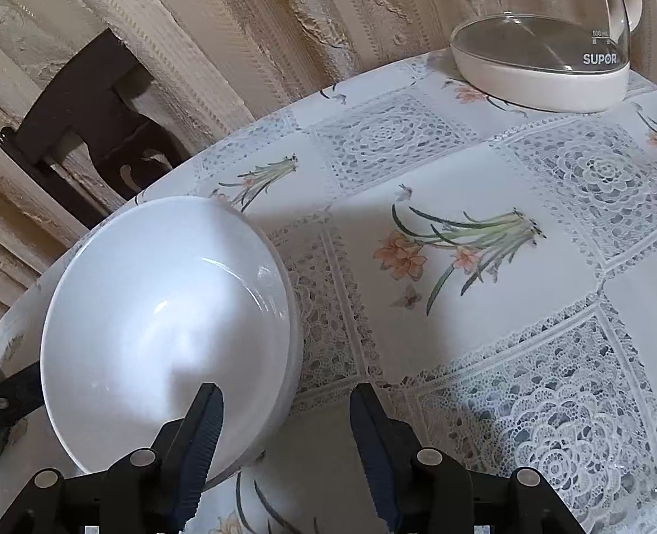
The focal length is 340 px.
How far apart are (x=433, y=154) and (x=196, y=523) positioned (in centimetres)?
22.8

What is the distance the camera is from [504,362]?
11.1 centimetres

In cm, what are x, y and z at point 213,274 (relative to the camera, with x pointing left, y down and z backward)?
(5.4, 0.3, -15.5)

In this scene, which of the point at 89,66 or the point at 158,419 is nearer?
the point at 158,419

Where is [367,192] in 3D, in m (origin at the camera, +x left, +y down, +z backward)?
(-0.022, -0.042, -0.190)

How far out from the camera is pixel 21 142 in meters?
0.424

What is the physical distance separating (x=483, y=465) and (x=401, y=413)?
37mm

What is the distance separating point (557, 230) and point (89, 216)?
2.498ft

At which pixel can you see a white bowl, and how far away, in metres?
(165, 323), 0.159 metres

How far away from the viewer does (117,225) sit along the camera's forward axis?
13.6 cm

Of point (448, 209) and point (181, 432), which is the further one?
point (448, 209)

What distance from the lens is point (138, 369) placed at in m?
0.148

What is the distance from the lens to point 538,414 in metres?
0.095

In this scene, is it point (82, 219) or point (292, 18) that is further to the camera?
point (82, 219)

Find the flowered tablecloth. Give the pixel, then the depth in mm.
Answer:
(483, 301), 129 mm

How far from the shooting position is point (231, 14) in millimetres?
321

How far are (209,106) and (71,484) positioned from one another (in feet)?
1.522

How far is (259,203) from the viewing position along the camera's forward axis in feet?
0.733

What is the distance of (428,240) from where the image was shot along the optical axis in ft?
0.512
